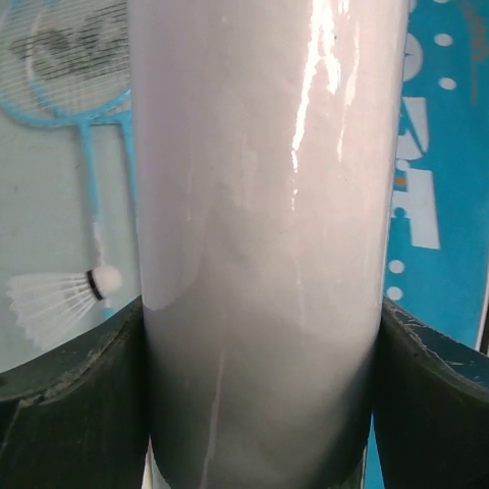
Prompt: Would a sideways shift to the camera's right take the gripper toward or away from the white shuttlecock?
Response: Away from.

Prompt: Always grabbing the rightmost remaining item in view, which of the white shuttlecock or the long white tube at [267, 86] gets picked second?
Response: The white shuttlecock.

Prompt: Is it correct to say that the long white tube sits nearer to the camera than the white shuttlecock?
Response: Yes.

Prompt: With fake shallow focus locked on the nearest part of the scene, which of the long white tube or the white shuttlecock would look softer?
Response: The white shuttlecock.

